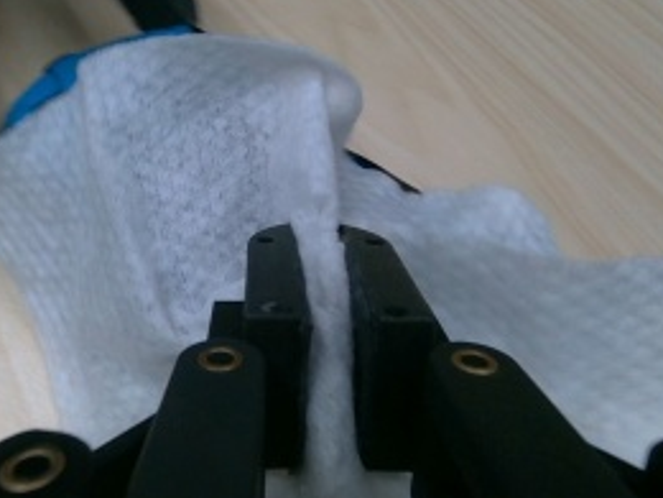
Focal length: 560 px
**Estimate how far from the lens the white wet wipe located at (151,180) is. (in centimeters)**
Approx. 9.9 centimeters

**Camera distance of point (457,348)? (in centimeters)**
Approx. 7.4 centimeters

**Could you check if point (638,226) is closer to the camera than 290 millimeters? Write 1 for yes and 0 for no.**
1

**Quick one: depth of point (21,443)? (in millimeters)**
Approx. 54 millimeters

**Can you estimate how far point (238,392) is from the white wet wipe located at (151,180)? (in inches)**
Approx. 2.1 inches

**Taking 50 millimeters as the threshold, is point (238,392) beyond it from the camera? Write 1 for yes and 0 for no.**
1

